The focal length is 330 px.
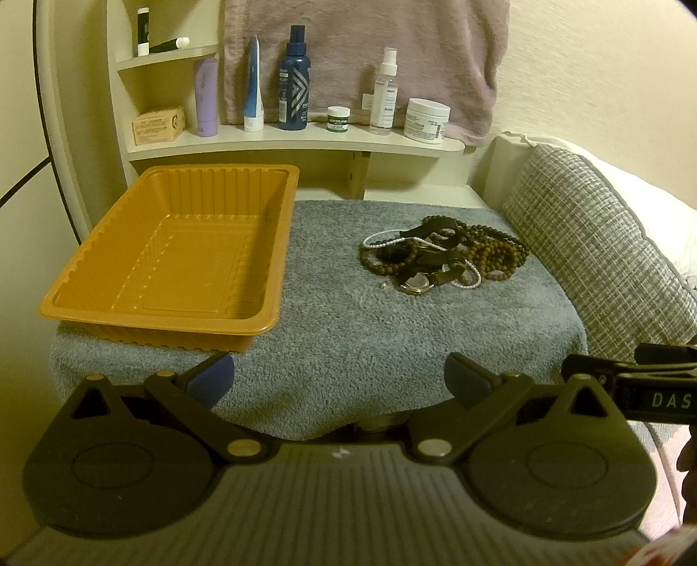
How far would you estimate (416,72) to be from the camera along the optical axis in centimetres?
41.6

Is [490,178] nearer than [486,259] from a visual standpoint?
No

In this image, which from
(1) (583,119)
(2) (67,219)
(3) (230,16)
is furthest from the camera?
(1) (583,119)

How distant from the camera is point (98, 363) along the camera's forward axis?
0.229 m

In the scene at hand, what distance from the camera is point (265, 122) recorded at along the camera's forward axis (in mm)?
434

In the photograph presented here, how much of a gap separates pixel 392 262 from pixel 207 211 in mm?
248

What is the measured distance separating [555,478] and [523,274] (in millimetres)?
397

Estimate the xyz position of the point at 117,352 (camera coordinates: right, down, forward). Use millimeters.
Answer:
(-206, 69, 239)

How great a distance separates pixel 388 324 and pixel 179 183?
1.013ft

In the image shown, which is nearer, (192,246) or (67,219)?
(192,246)

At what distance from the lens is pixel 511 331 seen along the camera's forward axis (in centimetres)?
30.7

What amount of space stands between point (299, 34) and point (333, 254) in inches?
11.68

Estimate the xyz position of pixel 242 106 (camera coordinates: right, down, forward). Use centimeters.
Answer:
(-14.7, -24.9, 41.1)

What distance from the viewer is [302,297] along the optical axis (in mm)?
314

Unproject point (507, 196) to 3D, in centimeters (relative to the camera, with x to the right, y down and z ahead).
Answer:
(31.0, -15.3, 54.7)

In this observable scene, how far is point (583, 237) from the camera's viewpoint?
0.350 m

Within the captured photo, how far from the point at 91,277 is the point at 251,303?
6.61 inches

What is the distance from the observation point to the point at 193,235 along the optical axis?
37.1 cm

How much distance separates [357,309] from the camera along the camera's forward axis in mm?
309

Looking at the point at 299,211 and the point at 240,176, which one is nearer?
the point at 240,176

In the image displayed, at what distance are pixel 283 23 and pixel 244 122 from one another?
0.527ft

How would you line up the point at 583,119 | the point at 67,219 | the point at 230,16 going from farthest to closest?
the point at 583,119
the point at 67,219
the point at 230,16

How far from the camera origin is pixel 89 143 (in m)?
0.391
